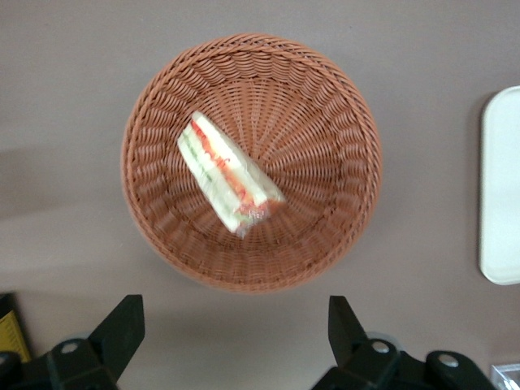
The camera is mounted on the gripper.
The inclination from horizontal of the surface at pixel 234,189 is 41 deg.
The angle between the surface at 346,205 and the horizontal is 64 deg.
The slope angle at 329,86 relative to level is 67 deg.
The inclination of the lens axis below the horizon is 76 deg.
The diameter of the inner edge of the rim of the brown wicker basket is 27.3 cm.
